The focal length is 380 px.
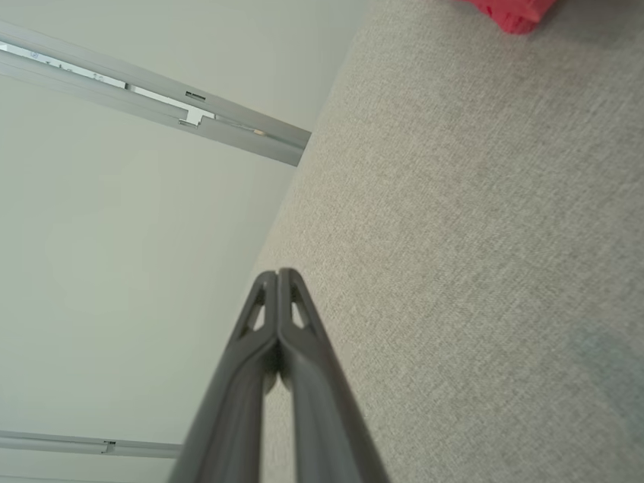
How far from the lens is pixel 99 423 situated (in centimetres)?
98.1

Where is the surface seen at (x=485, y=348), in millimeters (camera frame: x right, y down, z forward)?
(66, 44, 162)

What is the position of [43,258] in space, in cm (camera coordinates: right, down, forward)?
(-57.6, 3.6, 69.9)

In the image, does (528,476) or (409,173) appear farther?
(409,173)

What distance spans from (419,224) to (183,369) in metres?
0.93

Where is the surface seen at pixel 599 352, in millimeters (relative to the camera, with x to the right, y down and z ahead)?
(88, 36, 130)

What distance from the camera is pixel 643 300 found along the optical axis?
0.12m

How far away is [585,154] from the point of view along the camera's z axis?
14.8 cm

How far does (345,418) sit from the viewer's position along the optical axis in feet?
0.20

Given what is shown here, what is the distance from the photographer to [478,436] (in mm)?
156

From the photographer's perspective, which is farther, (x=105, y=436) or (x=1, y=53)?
(x=105, y=436)

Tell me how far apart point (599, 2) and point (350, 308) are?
18.4 centimetres

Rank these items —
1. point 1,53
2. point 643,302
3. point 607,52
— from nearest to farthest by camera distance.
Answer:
point 643,302, point 607,52, point 1,53

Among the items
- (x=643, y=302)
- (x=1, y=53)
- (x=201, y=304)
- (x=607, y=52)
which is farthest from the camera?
(x=201, y=304)

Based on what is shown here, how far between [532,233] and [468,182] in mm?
43

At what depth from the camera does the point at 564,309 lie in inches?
5.57

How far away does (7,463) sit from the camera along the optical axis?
902 millimetres

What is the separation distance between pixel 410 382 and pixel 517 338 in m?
0.06

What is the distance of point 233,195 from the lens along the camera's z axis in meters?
0.76

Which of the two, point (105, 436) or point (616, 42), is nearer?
point (616, 42)

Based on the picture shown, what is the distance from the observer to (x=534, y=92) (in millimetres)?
172

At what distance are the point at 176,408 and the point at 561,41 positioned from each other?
45.56 inches

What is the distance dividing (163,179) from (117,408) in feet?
2.33
